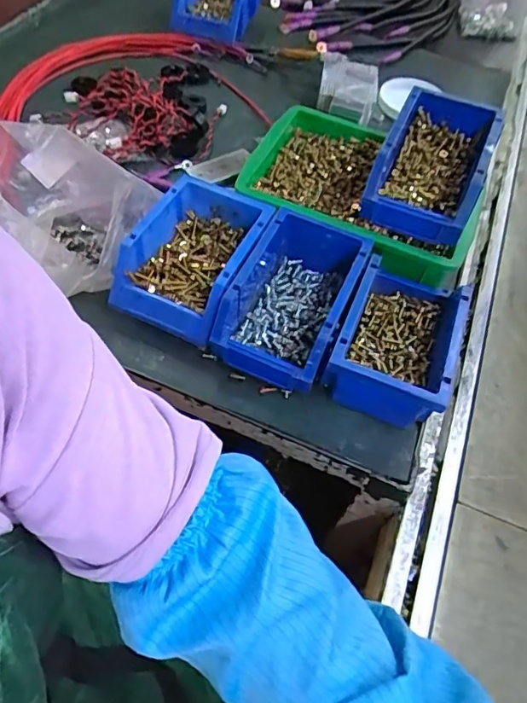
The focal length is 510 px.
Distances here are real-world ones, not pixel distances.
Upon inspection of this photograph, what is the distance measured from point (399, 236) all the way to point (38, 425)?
41.8 cm

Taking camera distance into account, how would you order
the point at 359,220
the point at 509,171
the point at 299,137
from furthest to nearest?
the point at 509,171 > the point at 299,137 > the point at 359,220

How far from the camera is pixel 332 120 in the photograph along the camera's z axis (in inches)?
24.35

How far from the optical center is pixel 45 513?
221mm

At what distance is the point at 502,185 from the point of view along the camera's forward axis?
2.459 feet

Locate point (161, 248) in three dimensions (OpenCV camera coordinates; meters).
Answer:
(-0.105, -0.106, 0.519)

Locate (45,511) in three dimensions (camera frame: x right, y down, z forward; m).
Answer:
(-0.095, 0.070, 0.221)

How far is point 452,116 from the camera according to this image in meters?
0.562

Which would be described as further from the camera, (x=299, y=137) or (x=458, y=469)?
(x=299, y=137)

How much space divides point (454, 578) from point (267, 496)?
0.776 ft

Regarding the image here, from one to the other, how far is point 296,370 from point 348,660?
0.233 m

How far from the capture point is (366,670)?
0.268m

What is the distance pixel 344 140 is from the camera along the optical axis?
0.620m

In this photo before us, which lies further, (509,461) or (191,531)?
(509,461)

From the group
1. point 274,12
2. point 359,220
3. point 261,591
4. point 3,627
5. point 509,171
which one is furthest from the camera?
point 274,12

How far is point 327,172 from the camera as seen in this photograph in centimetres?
60.6

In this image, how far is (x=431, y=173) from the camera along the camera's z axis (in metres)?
0.549

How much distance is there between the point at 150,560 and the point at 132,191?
38.2 centimetres

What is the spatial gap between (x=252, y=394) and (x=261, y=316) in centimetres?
8.4

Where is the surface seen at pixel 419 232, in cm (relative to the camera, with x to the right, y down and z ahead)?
(15.5, -11.8, 50.3)

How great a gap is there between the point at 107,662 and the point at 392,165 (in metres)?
0.530

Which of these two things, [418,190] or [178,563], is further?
[418,190]

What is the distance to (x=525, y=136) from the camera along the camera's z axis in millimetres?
804
